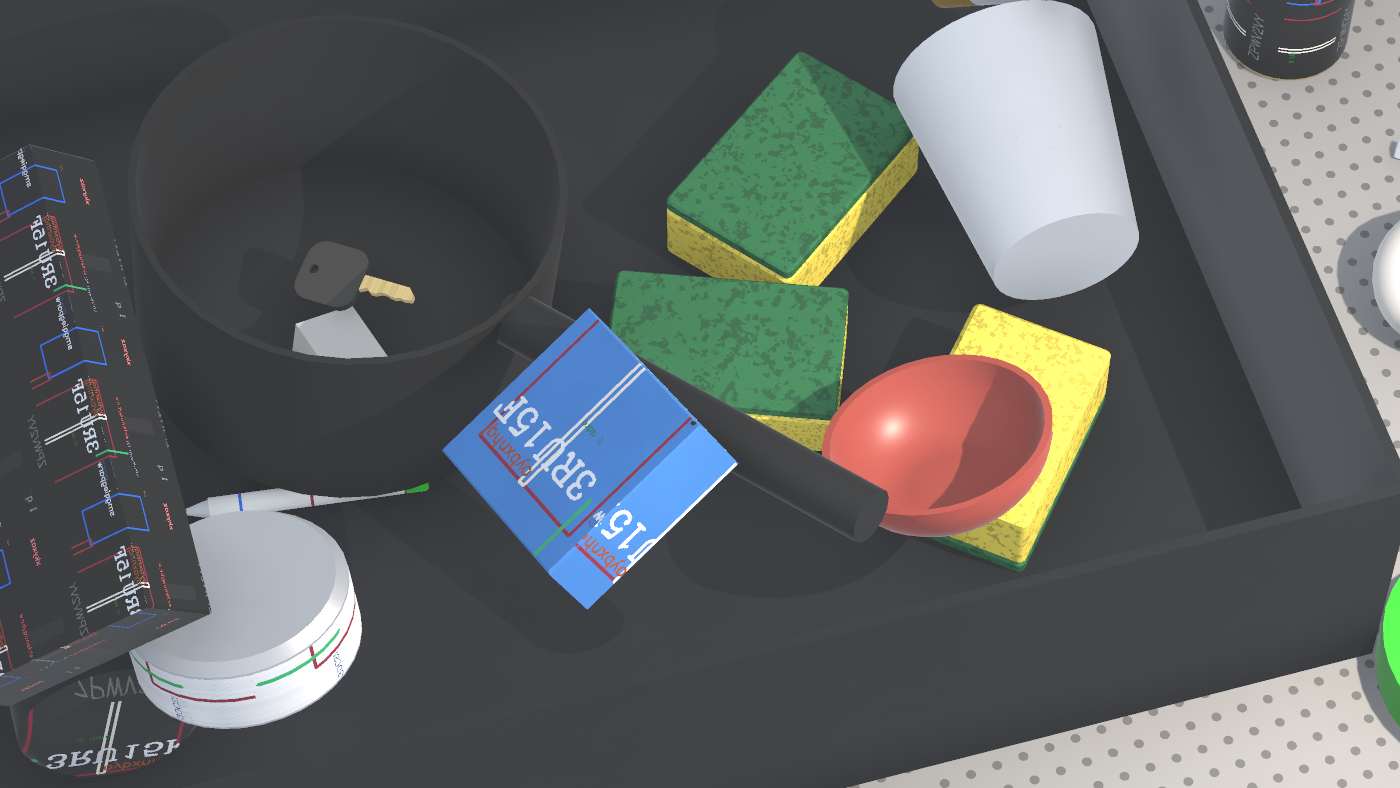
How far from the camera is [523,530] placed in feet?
5.168

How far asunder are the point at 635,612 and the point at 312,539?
15.9cm

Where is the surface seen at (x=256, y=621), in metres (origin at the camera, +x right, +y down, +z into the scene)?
(-0.160, 0.082, 1.557)

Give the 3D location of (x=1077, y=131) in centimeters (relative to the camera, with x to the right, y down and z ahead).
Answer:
(14.8, -10.3, 169.6)

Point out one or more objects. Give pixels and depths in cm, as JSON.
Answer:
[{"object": "key", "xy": [342, 278], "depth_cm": 172.7}, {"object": "sponge", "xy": [793, 179], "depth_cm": 175.6}]

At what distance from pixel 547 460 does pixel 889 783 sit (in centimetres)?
18.9

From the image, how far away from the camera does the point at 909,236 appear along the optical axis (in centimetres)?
178.5

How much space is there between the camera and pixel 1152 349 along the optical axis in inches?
69.05

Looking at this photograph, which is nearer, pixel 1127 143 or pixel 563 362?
pixel 563 362

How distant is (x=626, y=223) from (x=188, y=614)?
1.082 ft

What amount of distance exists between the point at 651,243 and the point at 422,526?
0.536 feet

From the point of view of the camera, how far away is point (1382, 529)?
5.241 ft

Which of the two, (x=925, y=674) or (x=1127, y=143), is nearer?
(x=925, y=674)

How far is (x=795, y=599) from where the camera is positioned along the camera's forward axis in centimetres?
169.0

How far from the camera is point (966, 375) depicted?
167.8 cm

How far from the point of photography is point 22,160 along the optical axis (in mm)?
1563

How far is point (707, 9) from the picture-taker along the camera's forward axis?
6.070 ft

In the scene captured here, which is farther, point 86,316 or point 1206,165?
point 1206,165
